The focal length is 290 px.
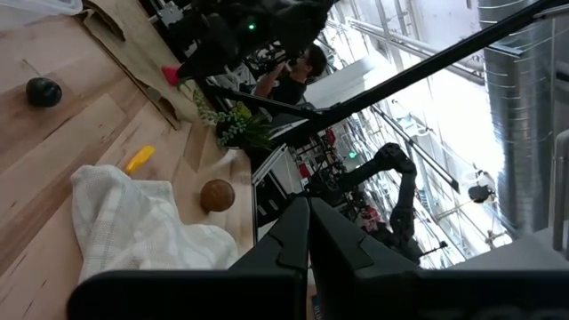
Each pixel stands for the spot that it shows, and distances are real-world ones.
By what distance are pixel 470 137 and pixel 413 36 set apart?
4.767ft

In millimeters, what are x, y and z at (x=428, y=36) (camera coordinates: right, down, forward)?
(1678, -1491, 3362)

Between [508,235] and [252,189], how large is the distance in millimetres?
3615

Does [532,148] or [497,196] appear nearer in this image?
[532,148]

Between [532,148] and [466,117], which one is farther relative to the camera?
[466,117]

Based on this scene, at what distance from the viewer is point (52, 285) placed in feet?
0.66

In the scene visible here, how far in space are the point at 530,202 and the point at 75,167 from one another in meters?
3.54

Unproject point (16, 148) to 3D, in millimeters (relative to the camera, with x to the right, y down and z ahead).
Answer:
(-211, -11, 223)

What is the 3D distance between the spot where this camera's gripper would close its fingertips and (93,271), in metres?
0.20

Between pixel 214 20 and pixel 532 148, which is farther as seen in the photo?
pixel 532 148

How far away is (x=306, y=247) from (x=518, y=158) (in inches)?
123.88

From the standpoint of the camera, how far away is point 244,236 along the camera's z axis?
546mm

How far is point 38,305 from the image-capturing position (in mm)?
191

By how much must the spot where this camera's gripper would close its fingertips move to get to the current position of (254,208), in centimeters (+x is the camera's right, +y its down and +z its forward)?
(-8.4, 8.8, 56.4)

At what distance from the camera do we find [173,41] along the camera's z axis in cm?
64.1

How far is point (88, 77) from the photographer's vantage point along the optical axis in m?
0.34

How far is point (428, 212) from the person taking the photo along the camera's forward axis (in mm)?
4345

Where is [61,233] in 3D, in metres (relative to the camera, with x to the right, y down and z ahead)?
(-0.177, 0.056, 0.225)

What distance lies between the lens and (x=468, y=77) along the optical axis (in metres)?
2.91

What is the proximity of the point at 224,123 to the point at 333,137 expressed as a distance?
12.996 feet

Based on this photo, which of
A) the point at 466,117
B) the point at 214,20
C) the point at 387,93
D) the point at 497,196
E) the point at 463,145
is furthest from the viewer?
the point at 463,145

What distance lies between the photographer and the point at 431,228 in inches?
167.70

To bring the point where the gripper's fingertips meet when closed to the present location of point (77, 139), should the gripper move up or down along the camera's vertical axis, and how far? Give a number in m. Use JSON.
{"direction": "up", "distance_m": 0.042}

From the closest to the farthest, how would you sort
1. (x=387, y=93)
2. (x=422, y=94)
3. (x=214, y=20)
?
(x=214, y=20) < (x=387, y=93) < (x=422, y=94)

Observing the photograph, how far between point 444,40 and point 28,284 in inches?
149.52

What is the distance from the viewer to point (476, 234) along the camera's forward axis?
3744 millimetres

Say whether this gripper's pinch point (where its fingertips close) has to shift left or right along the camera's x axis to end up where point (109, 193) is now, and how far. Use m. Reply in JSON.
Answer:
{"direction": "left", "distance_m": 0.161}
